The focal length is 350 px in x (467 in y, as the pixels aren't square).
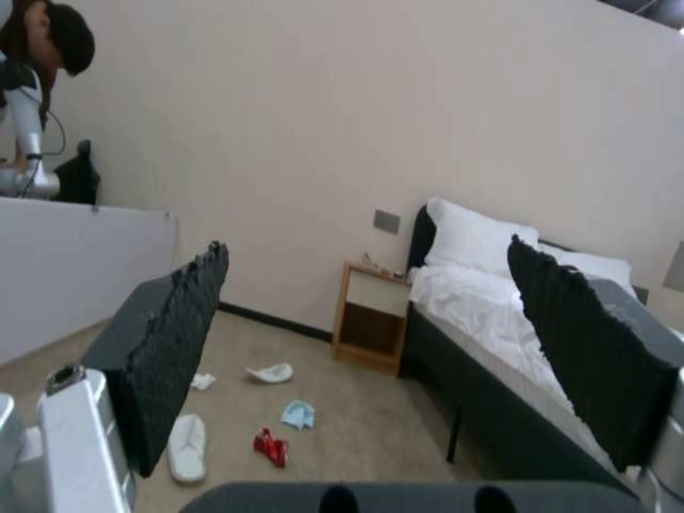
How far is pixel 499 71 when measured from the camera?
2.301m

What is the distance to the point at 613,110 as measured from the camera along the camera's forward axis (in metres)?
2.356

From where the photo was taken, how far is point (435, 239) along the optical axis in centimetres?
221.1

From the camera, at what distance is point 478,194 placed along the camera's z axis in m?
2.388

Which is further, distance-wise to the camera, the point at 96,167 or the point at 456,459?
the point at 96,167

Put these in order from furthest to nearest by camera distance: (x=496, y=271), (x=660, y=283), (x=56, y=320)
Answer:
1. (x=660, y=283)
2. (x=496, y=271)
3. (x=56, y=320)

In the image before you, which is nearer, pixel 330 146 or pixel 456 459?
pixel 456 459

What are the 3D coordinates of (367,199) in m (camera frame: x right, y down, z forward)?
(0.165, -0.283, 2.348)

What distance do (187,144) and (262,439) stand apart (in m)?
1.676

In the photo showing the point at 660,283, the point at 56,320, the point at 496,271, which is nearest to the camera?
the point at 56,320

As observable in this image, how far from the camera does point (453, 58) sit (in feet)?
7.499

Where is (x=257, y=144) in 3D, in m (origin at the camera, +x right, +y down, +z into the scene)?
(-0.557, -0.543, 2.266)

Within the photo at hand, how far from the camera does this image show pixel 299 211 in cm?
231.7

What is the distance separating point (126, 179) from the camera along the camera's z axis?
222.2 centimetres

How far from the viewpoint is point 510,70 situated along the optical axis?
2.303 meters

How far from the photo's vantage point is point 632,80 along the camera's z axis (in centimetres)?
234.2

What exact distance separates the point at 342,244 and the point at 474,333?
1.230 m

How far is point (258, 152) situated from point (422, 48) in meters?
1.191

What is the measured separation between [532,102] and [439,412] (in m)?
1.681

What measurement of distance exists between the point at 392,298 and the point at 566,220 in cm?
138.0

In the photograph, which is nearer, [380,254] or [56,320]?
[56,320]

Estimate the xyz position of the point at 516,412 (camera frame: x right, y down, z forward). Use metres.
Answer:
(0.524, 0.356, 1.044)

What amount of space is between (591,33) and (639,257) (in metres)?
1.242
